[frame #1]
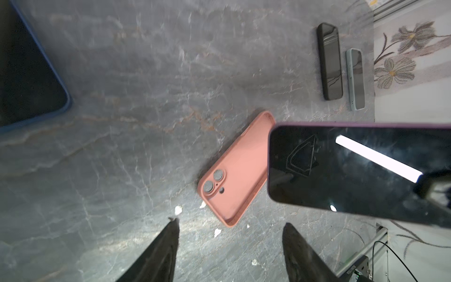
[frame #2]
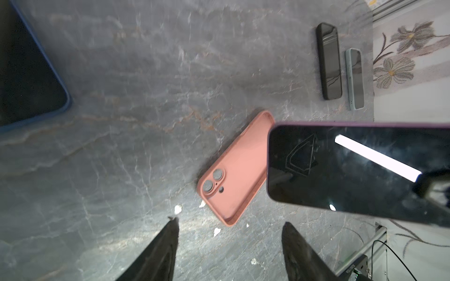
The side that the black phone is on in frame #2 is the right.
